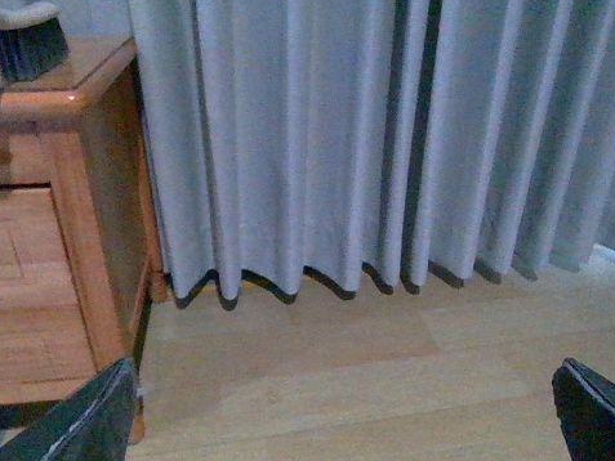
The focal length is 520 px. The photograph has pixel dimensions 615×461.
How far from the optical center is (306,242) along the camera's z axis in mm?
1003

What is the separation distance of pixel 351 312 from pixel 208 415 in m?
0.380

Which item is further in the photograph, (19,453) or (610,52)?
(610,52)

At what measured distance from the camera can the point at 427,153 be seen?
91.5cm

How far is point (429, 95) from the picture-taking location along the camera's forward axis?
87.9cm

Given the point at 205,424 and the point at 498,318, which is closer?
the point at 205,424

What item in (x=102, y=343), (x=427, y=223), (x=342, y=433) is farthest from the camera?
(x=427, y=223)

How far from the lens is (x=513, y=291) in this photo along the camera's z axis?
1.145 metres

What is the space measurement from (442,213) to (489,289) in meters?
0.256

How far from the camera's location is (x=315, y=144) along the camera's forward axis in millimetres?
910

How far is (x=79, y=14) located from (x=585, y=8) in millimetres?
821

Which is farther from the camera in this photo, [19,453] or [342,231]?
[342,231]

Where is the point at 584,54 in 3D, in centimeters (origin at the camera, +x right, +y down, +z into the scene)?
(47.4, -30.0, 89.8)

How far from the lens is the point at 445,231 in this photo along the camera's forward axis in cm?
102.8

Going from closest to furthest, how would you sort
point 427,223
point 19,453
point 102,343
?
1. point 19,453
2. point 102,343
3. point 427,223

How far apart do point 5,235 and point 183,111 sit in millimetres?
399

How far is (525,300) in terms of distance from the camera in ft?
3.649

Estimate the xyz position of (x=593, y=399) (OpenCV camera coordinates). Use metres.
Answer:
(0.049, 0.029, 0.087)

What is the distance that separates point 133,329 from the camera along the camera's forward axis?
27.31 inches

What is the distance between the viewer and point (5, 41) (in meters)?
0.539

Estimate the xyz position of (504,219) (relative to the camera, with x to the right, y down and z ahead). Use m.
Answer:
(0.393, -0.021, 1.030)

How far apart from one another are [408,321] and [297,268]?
26.2cm

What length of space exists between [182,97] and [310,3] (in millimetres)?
253
